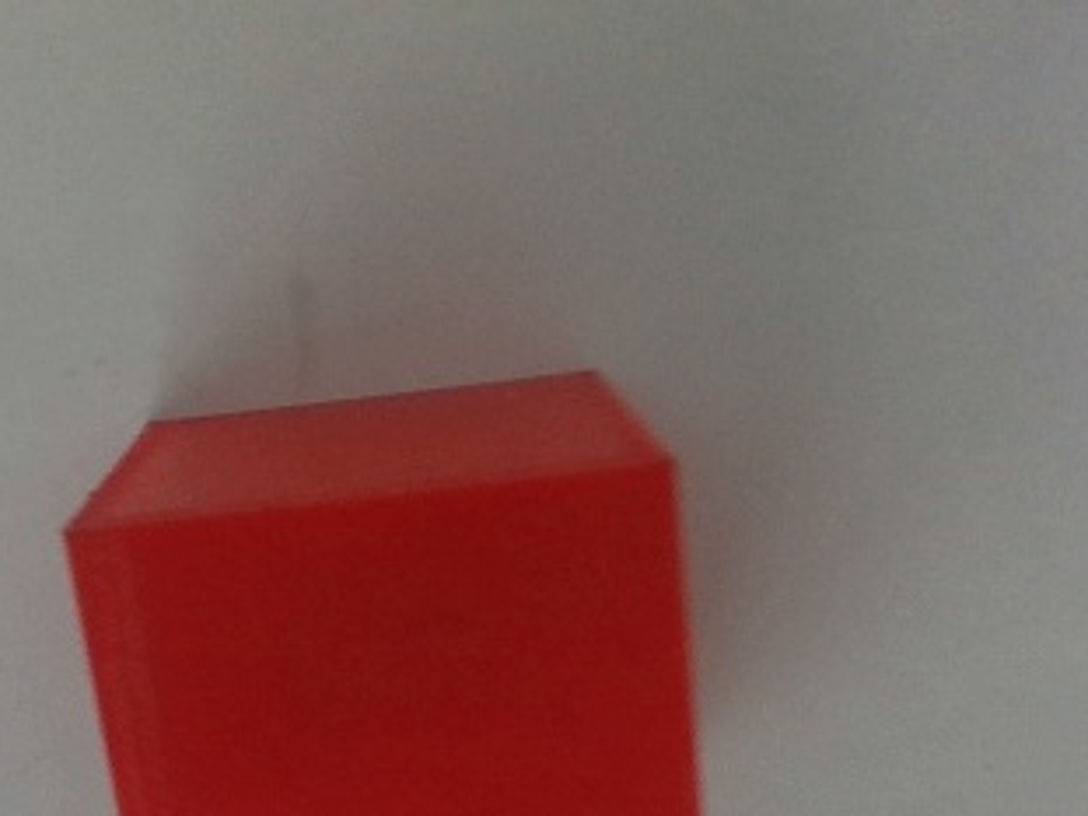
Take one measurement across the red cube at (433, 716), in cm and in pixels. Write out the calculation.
Physical span: about 5.2 cm
Opposite edges: (105, 755), (692, 687)
Span in pixels = sqrt((692 - 105)^2 + (755 - 687)^2) = 591 px
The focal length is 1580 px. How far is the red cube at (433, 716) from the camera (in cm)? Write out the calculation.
Distance from the camera = focal length * physical span / span in pixels = 1580 * 5.2 / 591 = 13.9 cm
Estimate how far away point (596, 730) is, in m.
0.14
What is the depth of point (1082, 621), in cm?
18.0
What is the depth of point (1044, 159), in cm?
16.5
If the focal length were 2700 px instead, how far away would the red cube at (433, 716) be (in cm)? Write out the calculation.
Distance from the camera = focal length * physical span / span in pixels = 2700 * 5.2 / 591 = 23.8 cm
